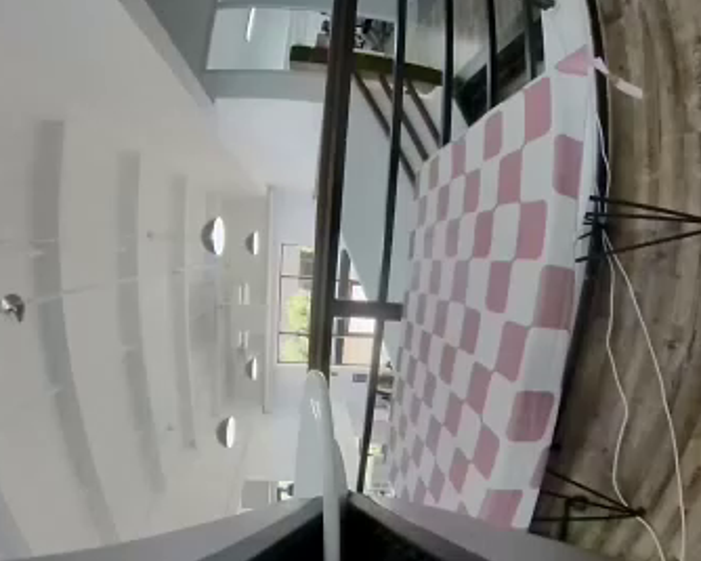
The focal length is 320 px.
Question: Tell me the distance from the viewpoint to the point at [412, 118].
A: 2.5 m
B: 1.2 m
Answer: A

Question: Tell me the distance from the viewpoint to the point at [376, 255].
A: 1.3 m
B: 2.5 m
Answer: B

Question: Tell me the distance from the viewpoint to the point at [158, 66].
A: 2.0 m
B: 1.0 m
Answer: A

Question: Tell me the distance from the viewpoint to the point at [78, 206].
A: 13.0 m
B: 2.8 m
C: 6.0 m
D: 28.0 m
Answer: B

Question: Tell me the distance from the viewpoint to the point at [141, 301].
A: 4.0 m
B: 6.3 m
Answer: A

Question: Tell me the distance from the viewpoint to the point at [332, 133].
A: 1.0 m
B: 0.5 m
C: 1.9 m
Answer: A

